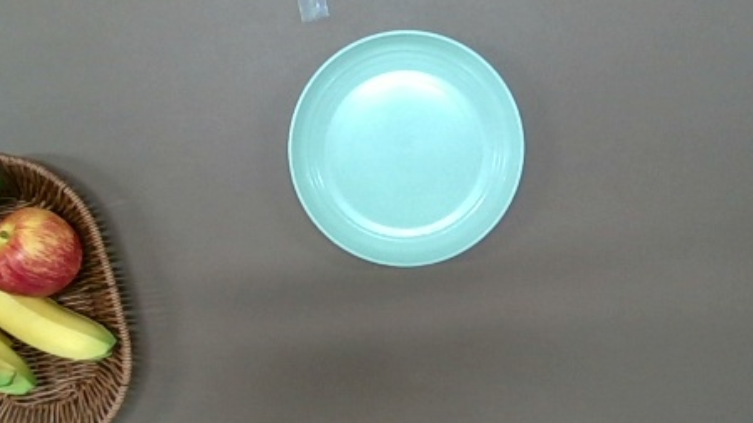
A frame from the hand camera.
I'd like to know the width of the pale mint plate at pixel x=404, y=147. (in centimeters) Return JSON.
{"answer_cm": 19.9}

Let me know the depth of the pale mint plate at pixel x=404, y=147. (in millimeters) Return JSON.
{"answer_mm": 562}

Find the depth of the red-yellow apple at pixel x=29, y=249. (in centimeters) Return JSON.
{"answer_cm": 52.7}

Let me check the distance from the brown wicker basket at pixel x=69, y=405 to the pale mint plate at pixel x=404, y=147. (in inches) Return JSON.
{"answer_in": 15.4}

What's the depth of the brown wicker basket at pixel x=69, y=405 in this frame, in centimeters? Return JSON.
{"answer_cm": 60.3}

